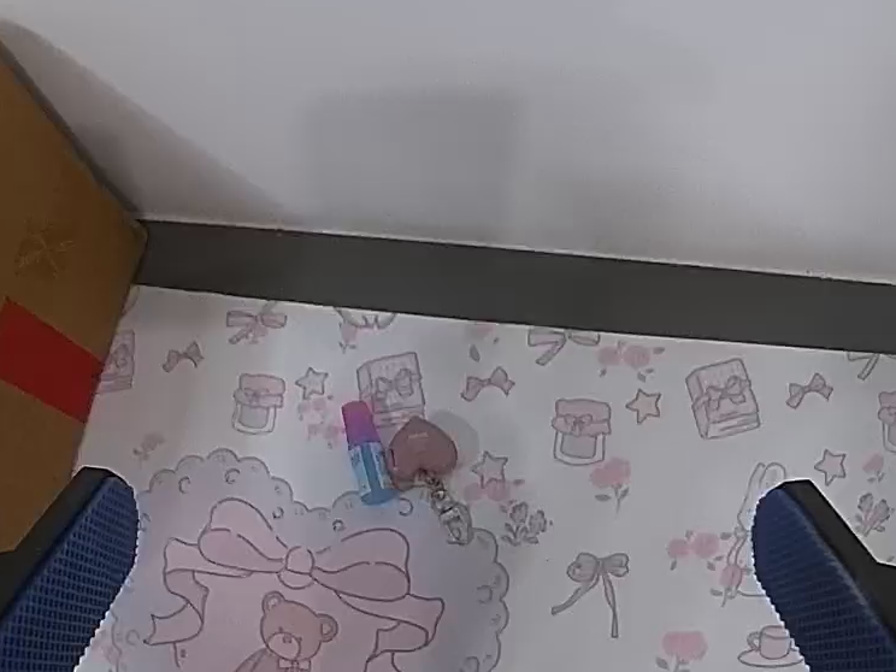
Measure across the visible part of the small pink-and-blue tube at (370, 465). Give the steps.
True span ≈ 5.8 cm
Opposite edges: (351, 403), (382, 505)
Span in the image = √((382 − 351)² + (505 − 403)²) = 107 px
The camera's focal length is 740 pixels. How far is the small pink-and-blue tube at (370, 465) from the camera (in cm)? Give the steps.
Depth = focal length × true span ÷ span in the image = 740 × 5.8 ÷ 107 = 40.1 cm
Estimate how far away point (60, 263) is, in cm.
40.3
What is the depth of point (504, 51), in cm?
29.6
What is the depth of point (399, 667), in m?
0.34
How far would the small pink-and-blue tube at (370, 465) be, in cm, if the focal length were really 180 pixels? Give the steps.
Depth = focal length × true span ÷ span in the image = 180 × 5.8 ÷ 107 = 9.8 cm
